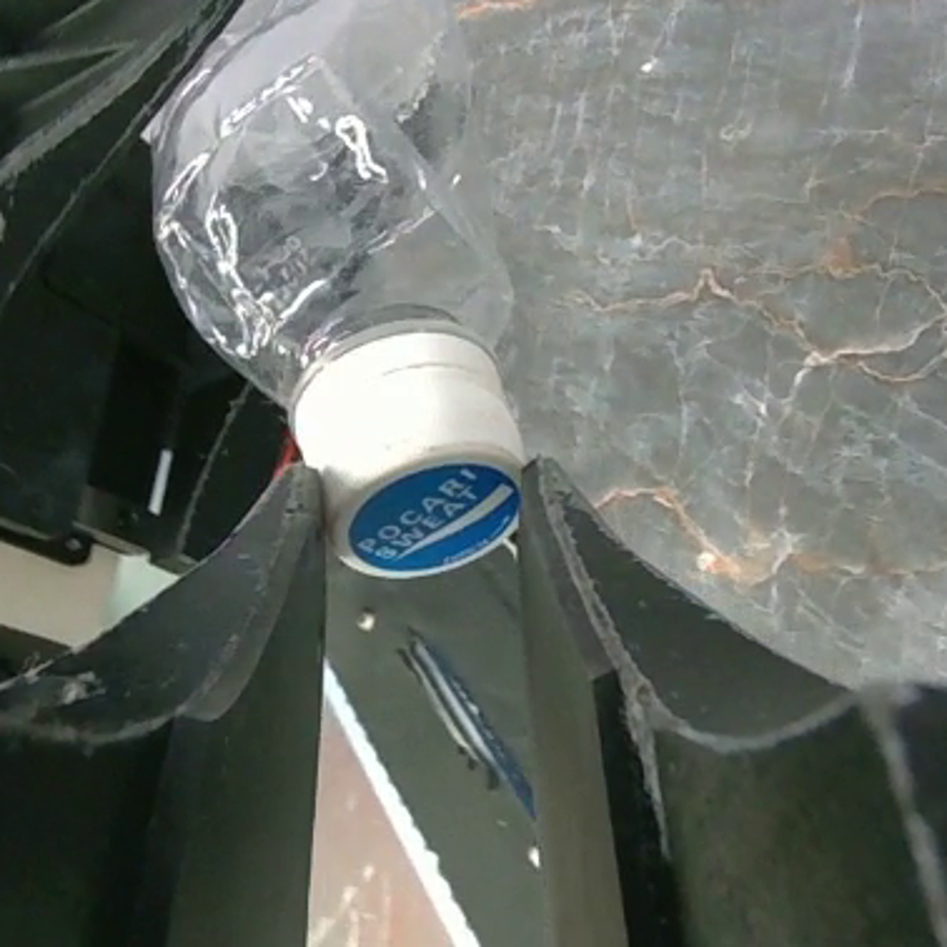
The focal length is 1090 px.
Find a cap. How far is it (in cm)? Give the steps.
Pixel: (414, 452)
Edges: (376, 328), (447, 569)
Size in the image = sqrt((447 - 376)^2 + (569 - 328)^2) = 251 px
Actual size: about 3.4 cm
Depth = focal length * actual size / size in the image = 1090 * 3.4 / 251 = 14.8 cm
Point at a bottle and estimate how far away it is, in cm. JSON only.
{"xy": [314, 181], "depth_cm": 16.9}
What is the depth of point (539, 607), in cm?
10.3
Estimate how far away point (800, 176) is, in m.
0.30
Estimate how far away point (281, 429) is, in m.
0.24
